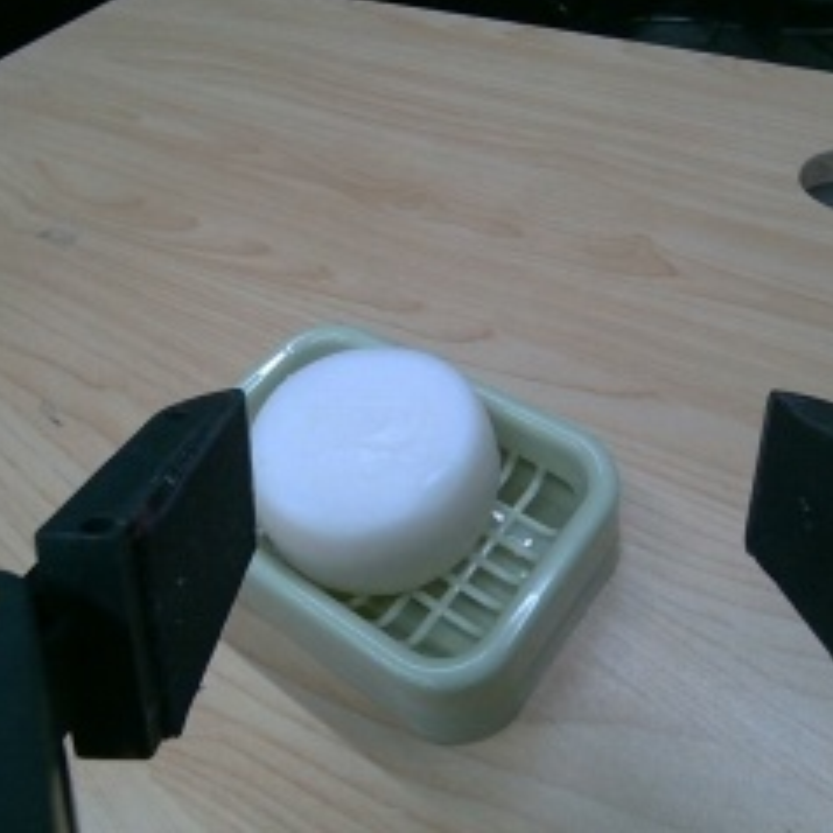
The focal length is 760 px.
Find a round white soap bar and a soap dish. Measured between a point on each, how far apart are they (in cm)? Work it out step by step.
Round white soap bar: pixel (372, 435), depth ≈ 19.5 cm
Soap dish: pixel (442, 649), depth ≈ 19.0 cm
Difference in the image plane ≈ 5.6 cm
Depth difference = 19.5 − 19.0 = 0.5 cm
Total distance = √(difference in the image plane² + depth difference²) = √(5.6² + 0.5²) = 5.6 cm
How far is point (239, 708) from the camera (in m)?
0.206
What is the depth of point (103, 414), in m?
0.289
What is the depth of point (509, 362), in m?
0.277
